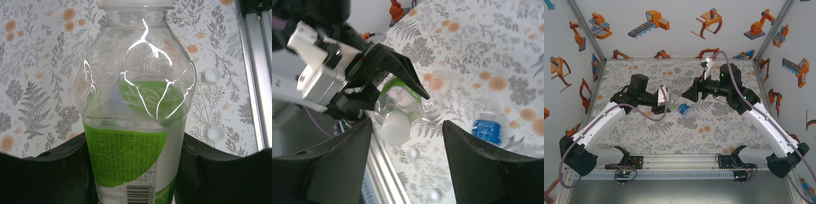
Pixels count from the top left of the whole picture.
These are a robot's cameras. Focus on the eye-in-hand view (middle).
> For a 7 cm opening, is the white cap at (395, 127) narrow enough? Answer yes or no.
yes
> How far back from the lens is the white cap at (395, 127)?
Approximately 17.7 cm.
